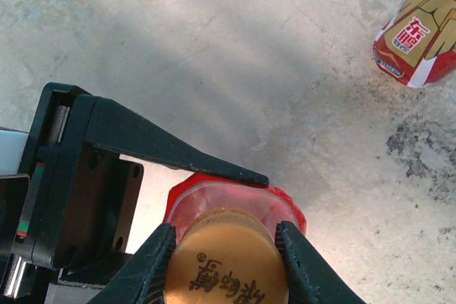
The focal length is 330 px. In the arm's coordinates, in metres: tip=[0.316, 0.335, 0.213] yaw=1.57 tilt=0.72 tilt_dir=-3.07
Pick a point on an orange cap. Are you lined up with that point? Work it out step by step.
Orange cap: at (222, 293)
Spot straight below the gripper: (226, 239)
Error right in the picture ~ 0.000 m
Error up in the picture ~ -0.011 m
Picture right, in the arm's axes = (cos(yaw), sin(yaw)) = (cos(1.57), sin(1.57)) = (0.001, 1.000)
Picture up, in the arm's axes = (-sin(yaw), cos(yaw)) = (-1.000, 0.001)
Move = error right * picture right + error up * picture up = 0.000 * (0.001, 1.000) + (-0.011) * (-1.000, 0.001) = (0.011, 0.000) m
New position = tip + move = (0.316, 0.335) + (0.011, 0.000) = (0.327, 0.335) m
Distance to move = sqrt(0.011**2 + 0.000**2) = 0.011 m
Lined up (within 0.02 m)? 0.011 < 0.02, so yes
